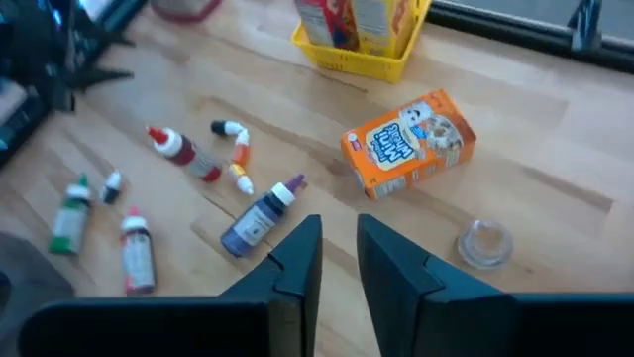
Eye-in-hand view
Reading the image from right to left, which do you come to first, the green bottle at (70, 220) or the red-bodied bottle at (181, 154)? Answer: the red-bodied bottle
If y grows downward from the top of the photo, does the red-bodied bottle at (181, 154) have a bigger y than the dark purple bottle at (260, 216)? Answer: no
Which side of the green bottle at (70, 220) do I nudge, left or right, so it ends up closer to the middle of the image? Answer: left
